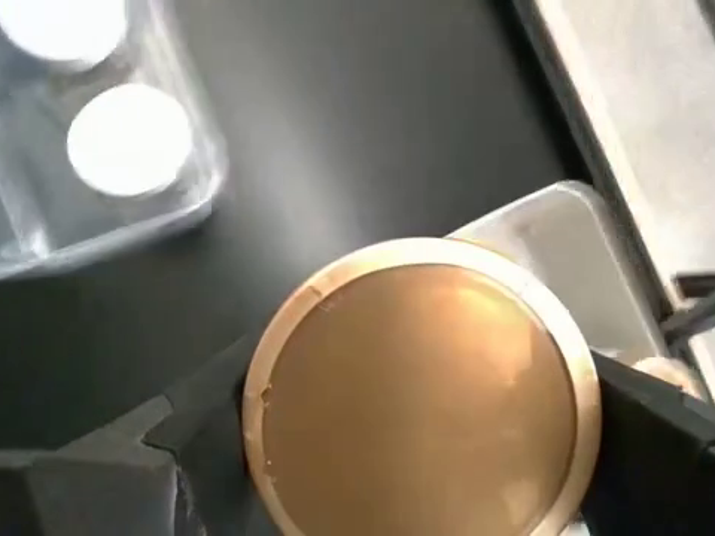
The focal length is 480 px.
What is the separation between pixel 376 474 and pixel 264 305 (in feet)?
0.83

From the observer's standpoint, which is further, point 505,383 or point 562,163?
point 562,163

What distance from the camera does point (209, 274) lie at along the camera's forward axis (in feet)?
1.05

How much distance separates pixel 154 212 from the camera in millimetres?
242

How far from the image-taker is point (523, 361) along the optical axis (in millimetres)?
80

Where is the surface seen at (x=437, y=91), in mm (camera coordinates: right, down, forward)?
(61, -134, 366)

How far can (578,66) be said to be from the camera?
385 millimetres

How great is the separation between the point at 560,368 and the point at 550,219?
0.26 m

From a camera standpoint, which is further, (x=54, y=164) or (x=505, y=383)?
(x=54, y=164)

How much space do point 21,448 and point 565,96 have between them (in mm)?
459

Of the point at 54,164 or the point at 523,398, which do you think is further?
the point at 54,164

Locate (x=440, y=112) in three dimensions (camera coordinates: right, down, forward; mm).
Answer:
(63, -118, 365)

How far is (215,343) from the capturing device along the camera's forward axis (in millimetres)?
317

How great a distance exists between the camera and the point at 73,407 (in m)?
0.30

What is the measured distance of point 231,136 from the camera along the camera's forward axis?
330 mm

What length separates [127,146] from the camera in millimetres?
206

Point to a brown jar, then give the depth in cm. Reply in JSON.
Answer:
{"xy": [422, 393], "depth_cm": 8.1}

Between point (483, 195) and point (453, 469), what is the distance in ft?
1.02
